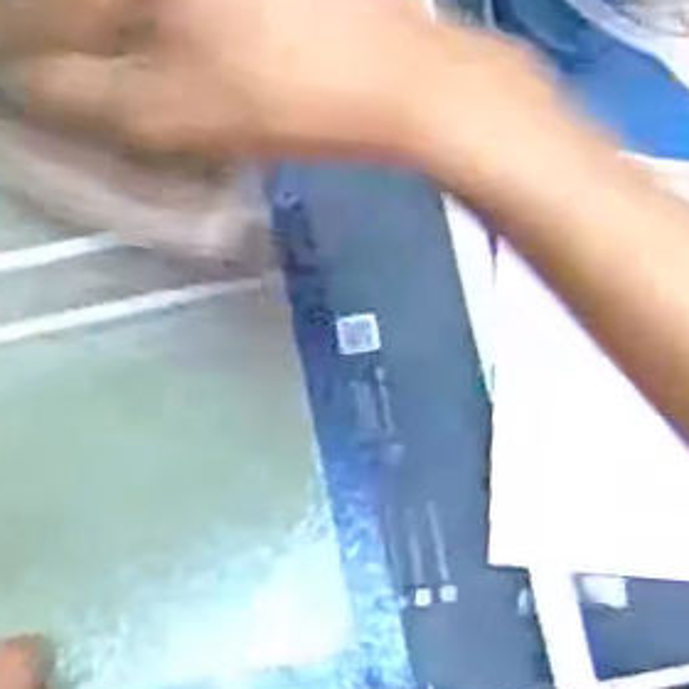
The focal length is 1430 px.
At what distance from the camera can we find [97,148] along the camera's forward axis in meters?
0.419

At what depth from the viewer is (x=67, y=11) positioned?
37.7cm

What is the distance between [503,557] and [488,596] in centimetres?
1.7

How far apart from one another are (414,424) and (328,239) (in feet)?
0.284

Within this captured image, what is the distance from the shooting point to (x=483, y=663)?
22.00 inches

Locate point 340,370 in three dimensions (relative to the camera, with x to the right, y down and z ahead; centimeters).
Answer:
(-0.2, 1.0, 60.3)

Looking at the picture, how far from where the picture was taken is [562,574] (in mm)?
571

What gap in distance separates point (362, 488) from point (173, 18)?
27.4cm

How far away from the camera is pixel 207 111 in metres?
0.362

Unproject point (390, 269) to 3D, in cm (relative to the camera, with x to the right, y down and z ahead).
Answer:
(1.9, -3.2, 60.8)

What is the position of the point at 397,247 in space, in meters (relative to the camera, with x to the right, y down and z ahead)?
(0.023, -0.042, 0.609)

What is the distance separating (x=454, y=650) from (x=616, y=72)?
0.250 m

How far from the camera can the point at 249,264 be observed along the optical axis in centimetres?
49.3

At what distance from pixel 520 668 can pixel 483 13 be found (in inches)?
11.37

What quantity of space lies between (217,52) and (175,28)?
0.013 metres

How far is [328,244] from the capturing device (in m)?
0.609

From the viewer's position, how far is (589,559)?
0.570 meters

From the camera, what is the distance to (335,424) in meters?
0.596
